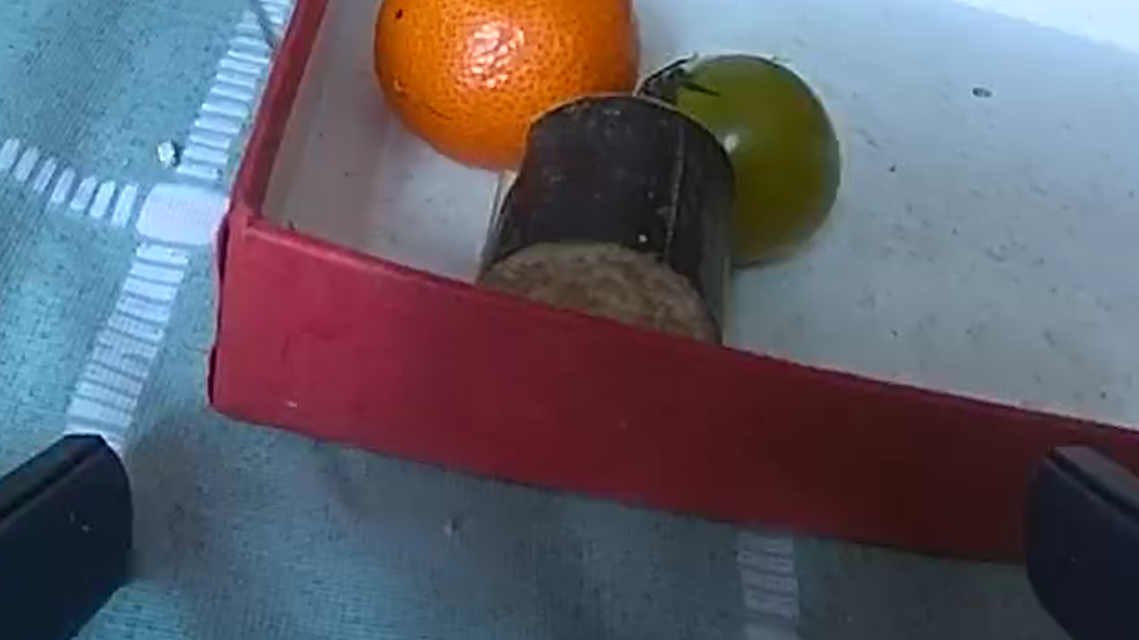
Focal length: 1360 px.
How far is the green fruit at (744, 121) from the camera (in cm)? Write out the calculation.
Real size ≈ 3.3 cm
Edges: (709, 57), (808, 237)
Size in the image = √((808 - 709)² + (237 - 57)²) = 205 px
Distance = focal length · real size / size in the image = 1360 · 3.3 / 205 = 21.9 cm
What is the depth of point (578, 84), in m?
0.211
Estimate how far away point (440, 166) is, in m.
0.224
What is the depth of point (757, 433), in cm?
16.6
